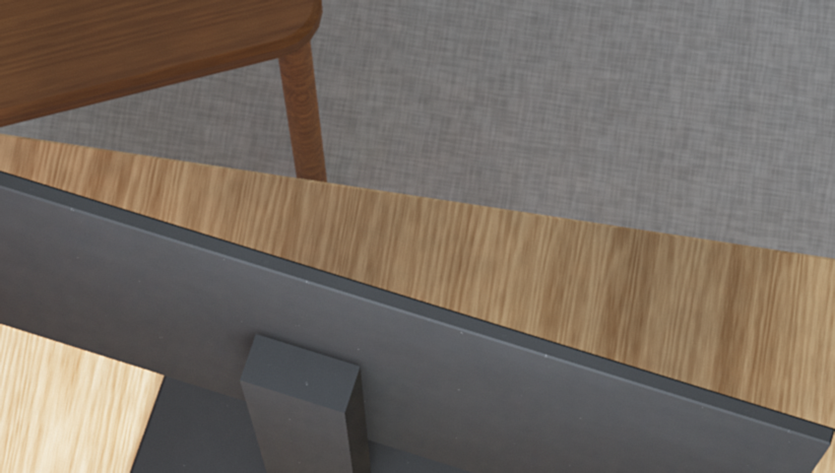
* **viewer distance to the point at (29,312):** 4.9 ft.
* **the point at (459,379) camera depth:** 4.3 ft.
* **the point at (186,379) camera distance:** 5.0 ft.
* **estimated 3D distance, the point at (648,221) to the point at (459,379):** 4.1 ft.
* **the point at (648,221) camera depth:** 8.4 ft.
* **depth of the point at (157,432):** 5.3 ft.
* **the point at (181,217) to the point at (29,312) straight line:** 0.6 ft.
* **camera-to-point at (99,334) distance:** 4.9 ft.
